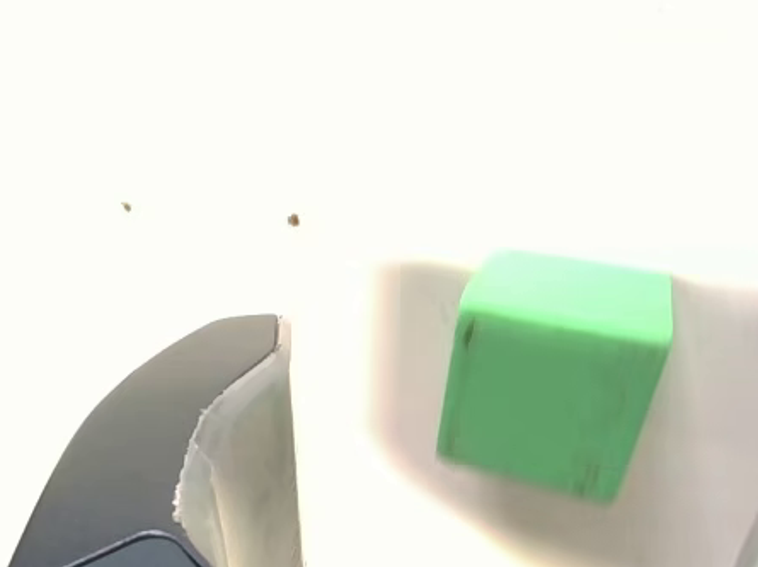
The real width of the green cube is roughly 3.9 cm.
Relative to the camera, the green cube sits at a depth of 13.0 cm.
